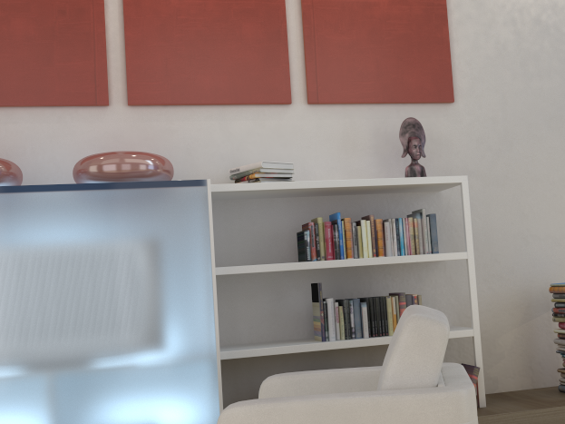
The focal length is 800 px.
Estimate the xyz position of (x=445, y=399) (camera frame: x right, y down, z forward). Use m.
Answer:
(0.56, 0.64, 2.72)

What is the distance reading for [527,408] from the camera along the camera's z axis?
457 cm

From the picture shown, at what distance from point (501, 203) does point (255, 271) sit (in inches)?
73.6

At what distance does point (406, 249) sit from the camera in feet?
15.7

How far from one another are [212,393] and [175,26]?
2248 millimetres

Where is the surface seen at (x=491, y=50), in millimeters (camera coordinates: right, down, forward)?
(1435, -1112, 5448)

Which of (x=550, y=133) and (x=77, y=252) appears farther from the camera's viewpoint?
(x=550, y=133)

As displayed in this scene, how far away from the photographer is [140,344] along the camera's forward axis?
417cm

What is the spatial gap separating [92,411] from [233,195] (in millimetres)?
1450

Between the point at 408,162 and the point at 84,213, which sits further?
the point at 408,162

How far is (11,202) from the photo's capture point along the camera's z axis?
4118 millimetres

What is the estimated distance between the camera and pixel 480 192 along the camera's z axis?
17.5 ft

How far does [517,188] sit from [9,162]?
320cm

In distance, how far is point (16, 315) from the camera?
13.4 feet

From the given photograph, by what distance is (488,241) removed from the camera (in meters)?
5.31

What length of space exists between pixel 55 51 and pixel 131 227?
1.34 metres

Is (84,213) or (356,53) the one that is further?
(356,53)

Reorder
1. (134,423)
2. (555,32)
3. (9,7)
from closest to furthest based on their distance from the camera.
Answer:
(134,423), (9,7), (555,32)

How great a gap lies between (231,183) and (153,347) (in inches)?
39.5

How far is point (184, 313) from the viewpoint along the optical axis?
4.22 metres

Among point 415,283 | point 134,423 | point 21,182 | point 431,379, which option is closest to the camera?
point 431,379

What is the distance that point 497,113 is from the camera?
541cm

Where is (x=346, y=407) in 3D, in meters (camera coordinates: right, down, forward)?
(0.22, 0.67, 2.76)
